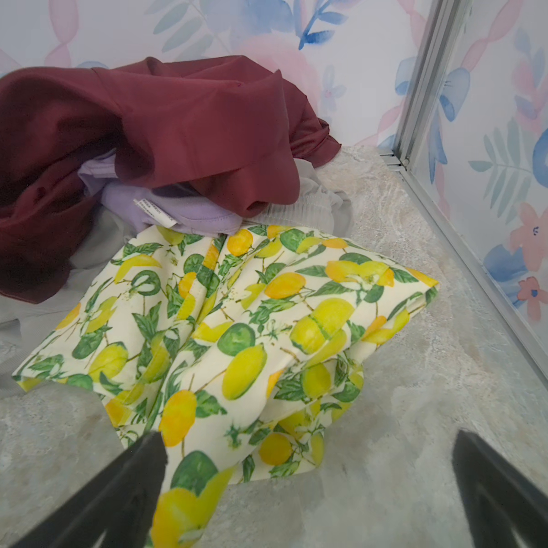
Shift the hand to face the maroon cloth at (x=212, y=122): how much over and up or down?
That's 5.2 cm left and 8.1 cm up.

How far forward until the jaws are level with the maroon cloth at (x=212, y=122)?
12.8 cm ahead.

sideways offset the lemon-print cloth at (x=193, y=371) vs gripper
From here, 5.3 cm left.

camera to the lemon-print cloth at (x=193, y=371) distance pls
About 14.6 cm from the camera.

